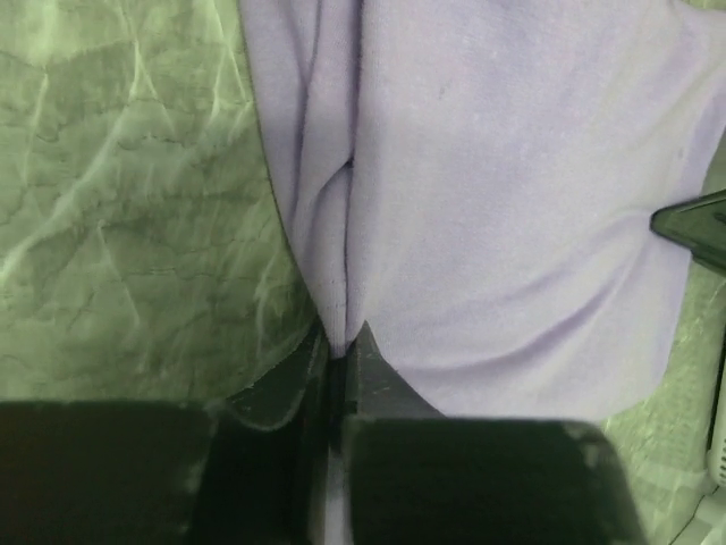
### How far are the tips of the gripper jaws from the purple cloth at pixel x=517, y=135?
0.114 m

